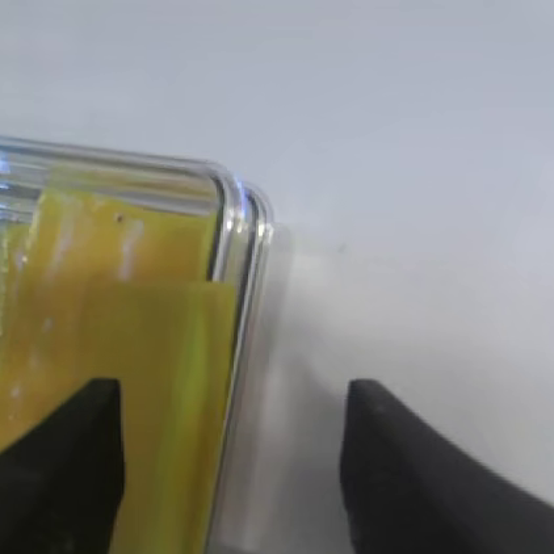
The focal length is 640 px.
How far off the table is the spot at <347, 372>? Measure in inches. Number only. 0
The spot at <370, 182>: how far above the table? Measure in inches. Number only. 0
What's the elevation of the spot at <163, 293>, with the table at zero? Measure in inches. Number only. 2
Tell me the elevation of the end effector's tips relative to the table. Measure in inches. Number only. 3
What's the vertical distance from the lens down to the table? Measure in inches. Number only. 8
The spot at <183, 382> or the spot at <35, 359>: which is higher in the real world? spot at <183, 382>
